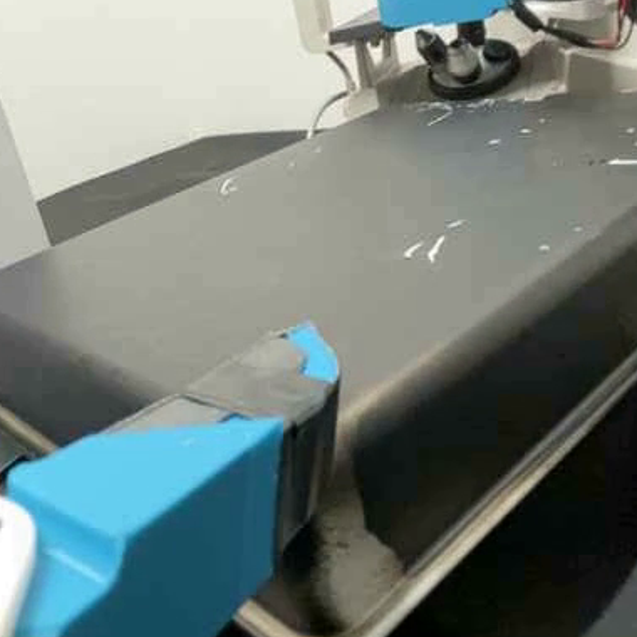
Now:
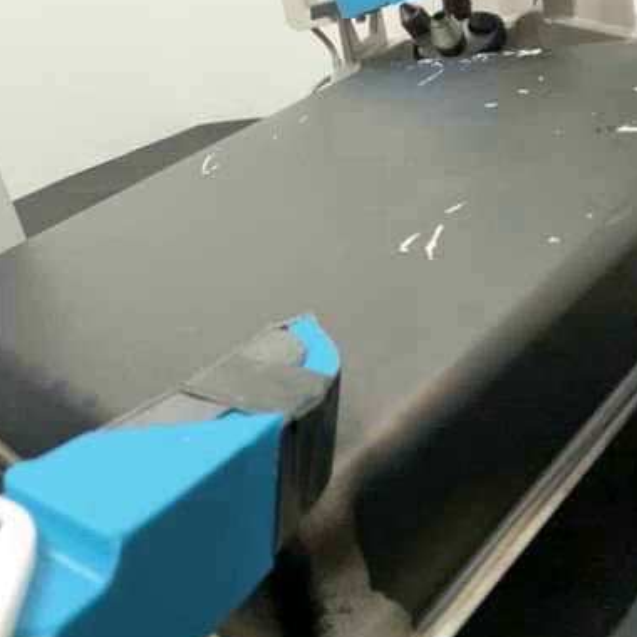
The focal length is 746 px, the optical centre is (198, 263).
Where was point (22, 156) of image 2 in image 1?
[40, 157]
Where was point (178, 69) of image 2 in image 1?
[189, 82]
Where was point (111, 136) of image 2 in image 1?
[122, 146]
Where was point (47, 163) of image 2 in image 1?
[59, 171]
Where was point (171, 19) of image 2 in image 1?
[184, 33]
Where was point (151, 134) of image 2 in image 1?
[161, 145]
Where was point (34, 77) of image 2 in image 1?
[48, 87]
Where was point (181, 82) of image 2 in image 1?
[192, 95]
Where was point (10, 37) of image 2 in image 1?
[27, 47]
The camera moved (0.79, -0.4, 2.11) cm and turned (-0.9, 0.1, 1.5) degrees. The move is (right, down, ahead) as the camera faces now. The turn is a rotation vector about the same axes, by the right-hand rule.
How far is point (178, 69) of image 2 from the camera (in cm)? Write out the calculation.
Match in image 1: (189, 82)
Lens distortion: small
With the camera's turn undone = (189, 82) rotated by (0.9, -0.1, -1.5) degrees = (183, 70)
Shift in x = 183 - 178 = 5 px, too small to triangulate
Depth ~ 140.8 cm
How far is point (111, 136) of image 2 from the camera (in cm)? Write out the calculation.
Match in image 1: (122, 146)
Lens distortion: small
With the camera's turn undone = (122, 146) rotated by (0.9, -0.1, -1.5) degrees = (117, 136)
Shift in x = 117 - 111 = 6 px, too small to triangulate
Depth ~ 138.9 cm
